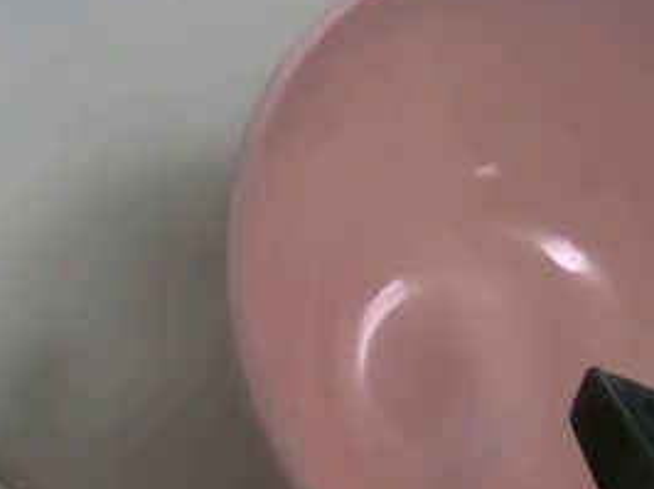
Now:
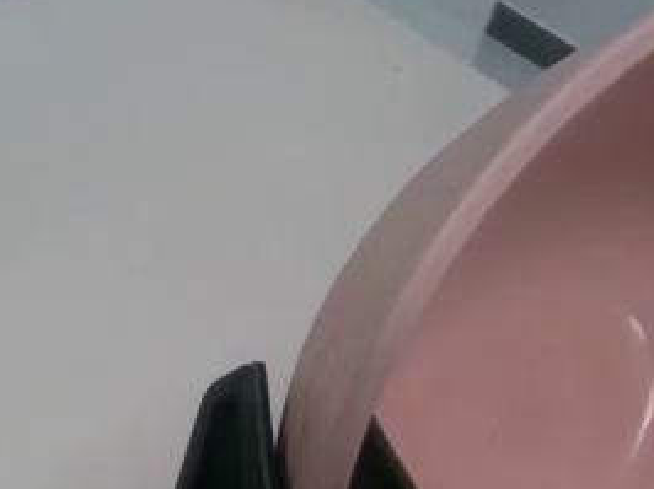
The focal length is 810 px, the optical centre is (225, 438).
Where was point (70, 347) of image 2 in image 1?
out of view
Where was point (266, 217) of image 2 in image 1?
out of view
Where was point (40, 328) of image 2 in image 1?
out of view
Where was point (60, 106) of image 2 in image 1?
out of view
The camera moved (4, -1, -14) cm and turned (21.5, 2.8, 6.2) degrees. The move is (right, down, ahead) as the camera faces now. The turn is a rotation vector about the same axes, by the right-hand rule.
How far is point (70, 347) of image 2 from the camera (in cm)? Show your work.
Same point in image 1: out of view, so can't triangulate
Depth by eye ~ 42.6 cm
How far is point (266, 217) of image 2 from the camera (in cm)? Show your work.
Same point in image 1: out of view, so can't triangulate
Depth by eye ~ 51.8 cm
